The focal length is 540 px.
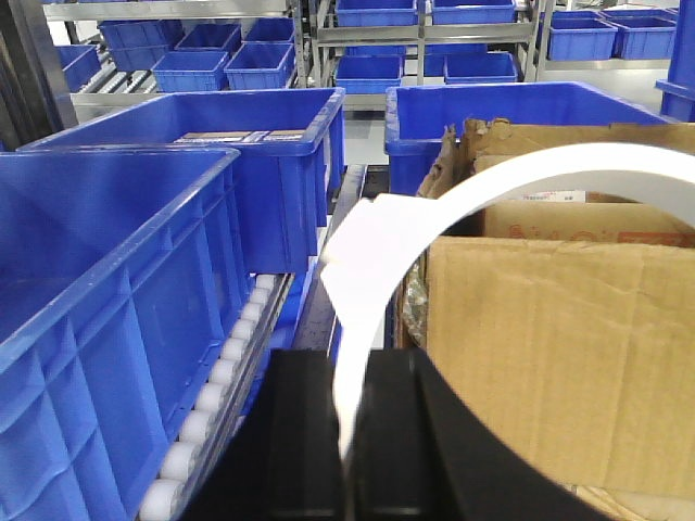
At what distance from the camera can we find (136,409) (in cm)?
35.9

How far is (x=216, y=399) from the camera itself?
1.526 ft

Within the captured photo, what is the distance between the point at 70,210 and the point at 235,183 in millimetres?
193

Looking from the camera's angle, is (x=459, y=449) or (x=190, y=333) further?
(x=190, y=333)

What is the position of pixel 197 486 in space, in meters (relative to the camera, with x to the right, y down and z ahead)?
(-0.113, 0.183, 0.407)

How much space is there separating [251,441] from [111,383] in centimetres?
28.1

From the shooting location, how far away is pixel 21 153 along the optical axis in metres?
0.584

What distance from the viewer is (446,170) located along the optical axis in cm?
40.8

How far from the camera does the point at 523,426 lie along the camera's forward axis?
0.316m

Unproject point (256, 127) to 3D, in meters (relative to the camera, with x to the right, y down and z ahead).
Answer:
(-0.166, -0.207, 0.977)

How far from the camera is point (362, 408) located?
0.313ft

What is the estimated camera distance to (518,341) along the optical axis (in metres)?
0.298

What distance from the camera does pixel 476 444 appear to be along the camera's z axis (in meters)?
0.079

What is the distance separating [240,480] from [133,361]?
0.308 metres

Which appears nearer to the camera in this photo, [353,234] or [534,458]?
[353,234]

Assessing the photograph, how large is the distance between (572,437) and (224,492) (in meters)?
0.293

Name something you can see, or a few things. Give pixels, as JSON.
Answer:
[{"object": "white band", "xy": [522, 175]}]

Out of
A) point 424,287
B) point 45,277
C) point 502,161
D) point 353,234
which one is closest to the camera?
point 353,234
